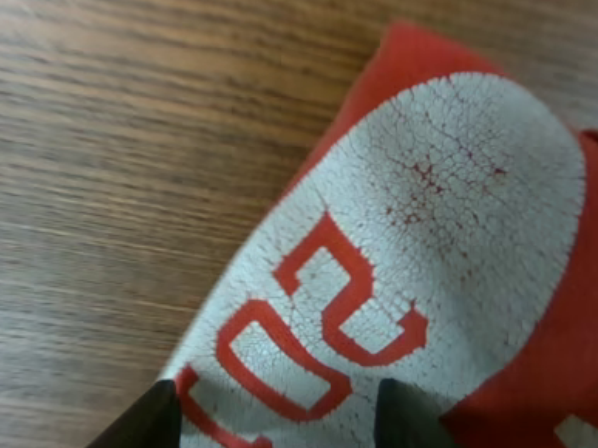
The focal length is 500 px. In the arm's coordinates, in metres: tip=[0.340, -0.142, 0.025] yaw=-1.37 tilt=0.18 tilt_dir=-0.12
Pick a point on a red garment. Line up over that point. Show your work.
Red garment: at (482, 260)
Where the gripper would land: (277, 406)
Gap right in the picture: about 0.033 m
Gap up in the picture: about 0.032 m
Picture right, in the arm's axes = (cos(yaw), sin(yaw)) = (cos(-1.37), sin(-1.37)) = (0.199, -0.980)
Picture up, in the arm's axes = (-sin(yaw), cos(yaw)) = (0.980, 0.199)
Move = gap right * picture right + gap up * picture up = 0.033 * (0.199, -0.980) + 0.032 * (0.980, 0.199) = (0.038, -0.026) m
Target = tip + move = (0.340, -0.142) + (0.038, -0.026) = (0.378, -0.168) m
Length of the move = sqrt(0.038^2 + (-0.026)^2) = 0.046 m
Already lined up (within 0.02 m)? 0.046 >= 0.02, so no
